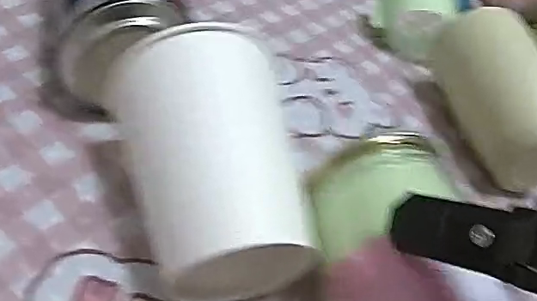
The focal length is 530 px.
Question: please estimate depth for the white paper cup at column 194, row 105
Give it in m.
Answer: 0.184m or so.

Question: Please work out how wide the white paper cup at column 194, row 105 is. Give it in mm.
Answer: I'd put it at 58mm.

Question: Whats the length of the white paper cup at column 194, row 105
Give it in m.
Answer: Looks like 0.106m.

